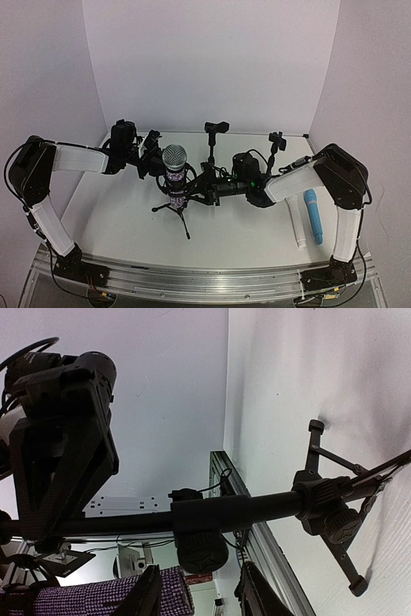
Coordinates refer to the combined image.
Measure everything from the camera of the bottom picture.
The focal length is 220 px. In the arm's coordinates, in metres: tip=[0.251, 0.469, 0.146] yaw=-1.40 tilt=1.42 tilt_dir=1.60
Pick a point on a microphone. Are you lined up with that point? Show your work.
Microphone: pixel (96, 596)
Spot straight below the gripper: (201, 574)
Offset right in the picture ≈ -0.017 m
Offset up in the picture ≈ -0.037 m
Picture right, in the arm's axes = (cos(yaw), sin(yaw)) = (cos(-1.40), sin(-1.40)) = (0.170, -0.985)
Picture up, in the arm's axes = (-sin(yaw), cos(yaw)) = (0.985, 0.170)
Move = offset right × picture right + offset up × picture up = -0.017 × (0.170, -0.985) + (-0.037) × (0.985, 0.170) = (-0.039, 0.010) m
Target = tip + move = (0.251, 0.469) + (-0.039, 0.010) = (0.212, 0.479) m
Distance to move = √((-0.039)² + 0.010²) = 0.040 m
Lined up (within 0.02 m)? 0.040 ≥ 0.02, so no
